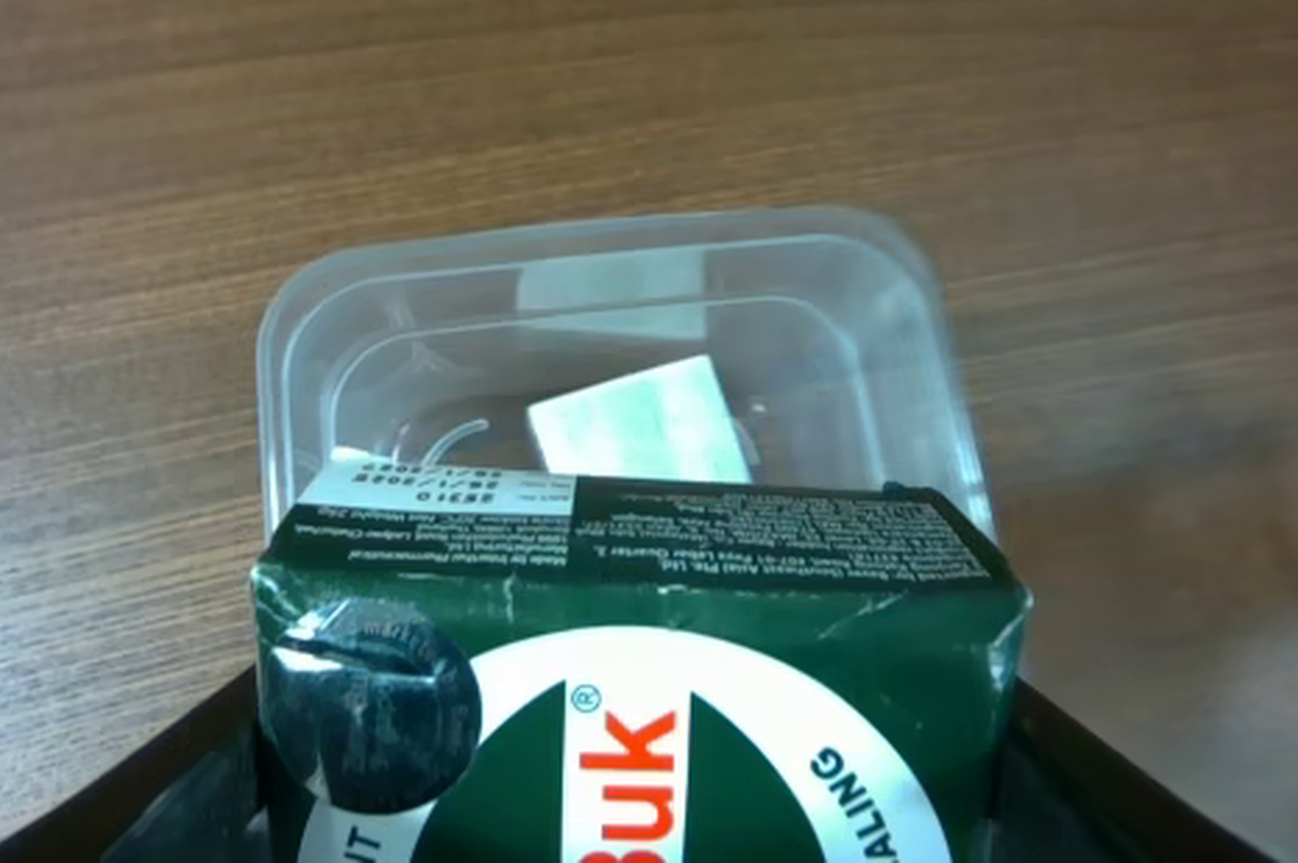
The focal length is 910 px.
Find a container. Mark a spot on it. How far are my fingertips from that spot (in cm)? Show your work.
Where the fingertips would meet: at (628, 684), depth ≈ 9.5 cm
Container: at (477, 307), depth ≈ 17.9 cm
Forward = object depth − fingertip depth = 17.9 − 9.5 = 8.4 cm
Right of the fingertips ≈ -3.1 cm
Down from the fingertips ≈ -4.5 cm
Total distance = √(forward² + right² + down²) = √(8.4² + (-3.1)² + (-4.5)²) = 10.0 cm
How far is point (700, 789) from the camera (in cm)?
7.1
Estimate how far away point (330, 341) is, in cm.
16.9
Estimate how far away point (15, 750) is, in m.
0.23
